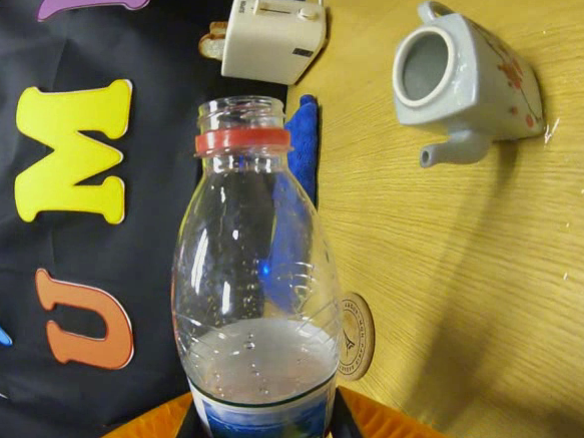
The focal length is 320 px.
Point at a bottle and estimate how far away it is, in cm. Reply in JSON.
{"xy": [258, 316], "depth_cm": 8.8}
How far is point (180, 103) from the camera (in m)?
0.55
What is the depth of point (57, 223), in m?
0.60
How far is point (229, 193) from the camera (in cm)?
9.0
